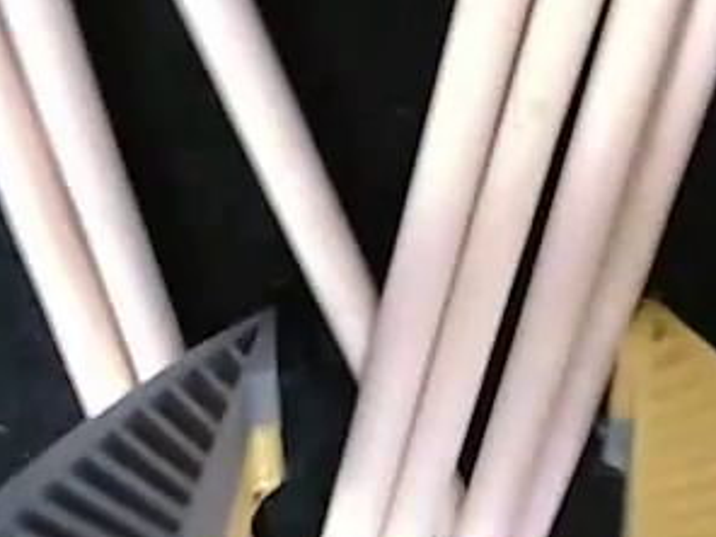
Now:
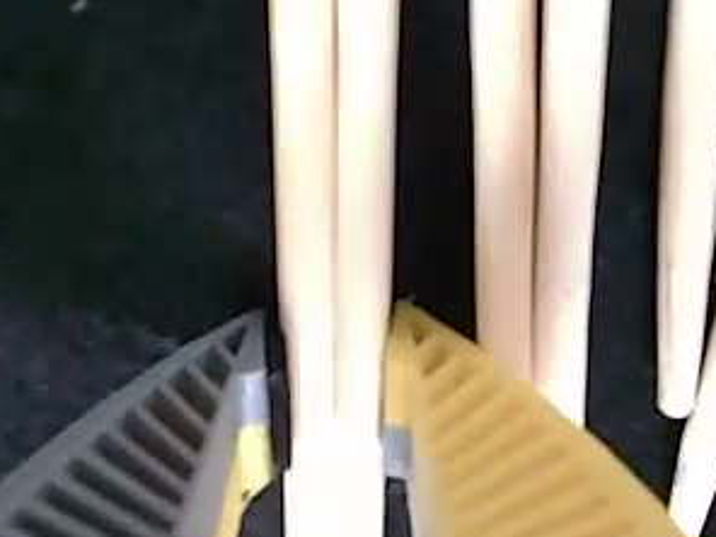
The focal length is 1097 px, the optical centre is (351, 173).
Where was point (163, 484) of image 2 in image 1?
on the gripper
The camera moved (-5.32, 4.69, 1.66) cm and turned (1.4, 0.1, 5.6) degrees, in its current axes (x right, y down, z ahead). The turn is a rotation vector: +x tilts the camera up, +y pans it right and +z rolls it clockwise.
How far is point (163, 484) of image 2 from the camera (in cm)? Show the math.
In image 1: it moves with the camera, so can't triangulate
Depth by eye ≈ 9.8 cm
